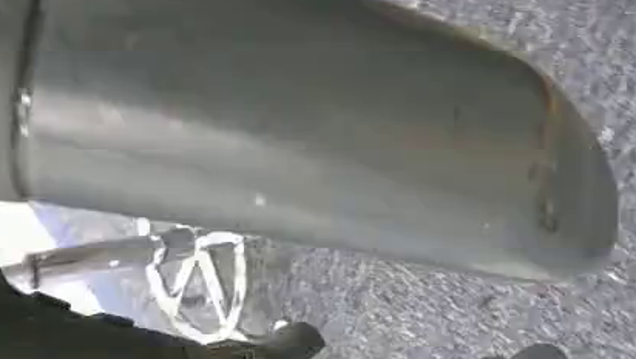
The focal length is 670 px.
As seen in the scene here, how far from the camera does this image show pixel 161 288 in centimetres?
104.9

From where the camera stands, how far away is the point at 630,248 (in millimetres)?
555

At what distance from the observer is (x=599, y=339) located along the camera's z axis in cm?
59.0

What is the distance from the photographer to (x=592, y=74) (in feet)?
1.83

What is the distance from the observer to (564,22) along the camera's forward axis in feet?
1.88

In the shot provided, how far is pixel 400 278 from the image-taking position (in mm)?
762

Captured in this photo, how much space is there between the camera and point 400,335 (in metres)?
0.78

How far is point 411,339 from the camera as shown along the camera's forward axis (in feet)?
2.52
